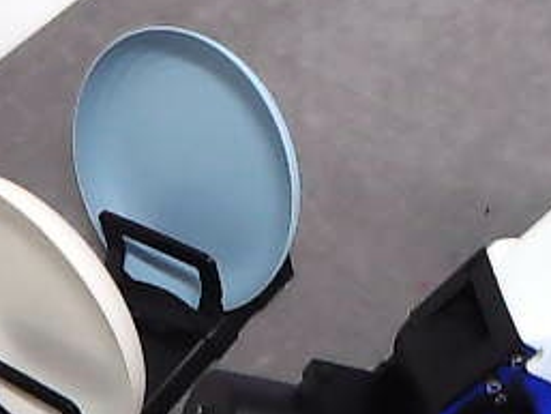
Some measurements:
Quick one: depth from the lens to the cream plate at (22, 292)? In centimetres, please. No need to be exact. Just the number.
62
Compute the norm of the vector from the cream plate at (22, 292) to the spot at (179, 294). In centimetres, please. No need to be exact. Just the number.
12
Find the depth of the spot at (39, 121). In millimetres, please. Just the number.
918
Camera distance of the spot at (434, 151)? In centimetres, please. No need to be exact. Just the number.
81
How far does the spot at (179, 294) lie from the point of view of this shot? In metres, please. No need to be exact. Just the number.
0.69
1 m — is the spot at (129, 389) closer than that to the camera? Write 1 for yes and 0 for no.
1
